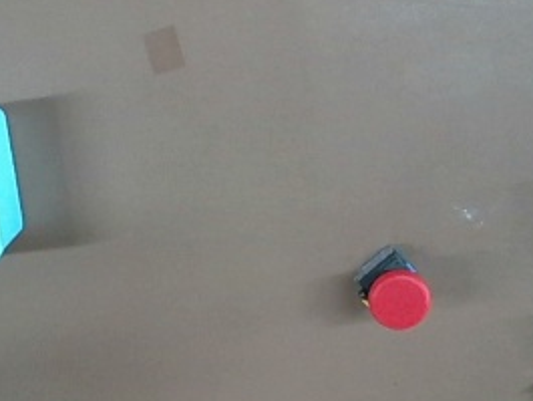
20 millimeters: is the red button wider than that?
Answer: yes
